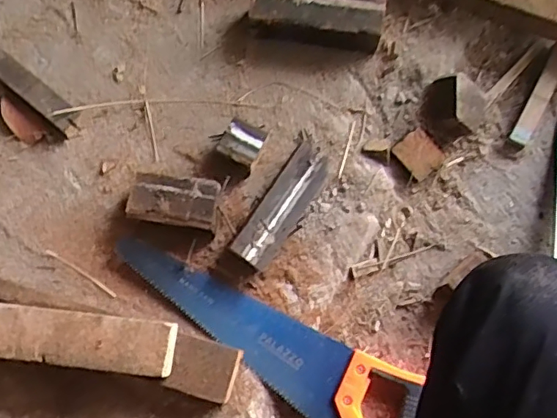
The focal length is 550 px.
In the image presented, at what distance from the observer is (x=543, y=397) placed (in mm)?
384

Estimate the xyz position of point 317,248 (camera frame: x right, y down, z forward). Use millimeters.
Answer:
(48, 49, 683)

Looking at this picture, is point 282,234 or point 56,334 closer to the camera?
point 56,334

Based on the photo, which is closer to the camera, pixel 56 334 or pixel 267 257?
pixel 56 334

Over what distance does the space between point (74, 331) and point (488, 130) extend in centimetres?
57.7

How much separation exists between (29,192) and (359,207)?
41.7 centimetres

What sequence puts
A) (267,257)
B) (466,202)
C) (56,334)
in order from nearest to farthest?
(56,334)
(267,257)
(466,202)

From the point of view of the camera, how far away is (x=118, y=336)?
0.575 meters

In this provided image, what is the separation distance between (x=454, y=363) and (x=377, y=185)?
0.326 metres

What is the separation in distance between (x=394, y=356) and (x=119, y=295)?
1.121 ft

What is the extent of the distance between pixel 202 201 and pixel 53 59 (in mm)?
303

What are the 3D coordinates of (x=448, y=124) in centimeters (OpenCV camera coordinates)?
(22.6, -11.2, 73.4)

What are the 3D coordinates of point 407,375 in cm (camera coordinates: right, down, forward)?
(14.9, 19.3, 64.2)

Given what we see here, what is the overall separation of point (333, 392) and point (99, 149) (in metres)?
0.421

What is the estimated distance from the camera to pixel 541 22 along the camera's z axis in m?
0.746

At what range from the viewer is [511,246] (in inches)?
28.18

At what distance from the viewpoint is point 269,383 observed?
64.4cm

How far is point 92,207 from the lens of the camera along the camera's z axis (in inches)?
27.39

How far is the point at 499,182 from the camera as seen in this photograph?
74.4 cm

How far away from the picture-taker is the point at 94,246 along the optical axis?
680 mm

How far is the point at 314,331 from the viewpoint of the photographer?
2.171 feet

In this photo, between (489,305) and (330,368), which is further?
(330,368)

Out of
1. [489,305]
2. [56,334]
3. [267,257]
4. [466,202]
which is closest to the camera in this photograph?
[489,305]
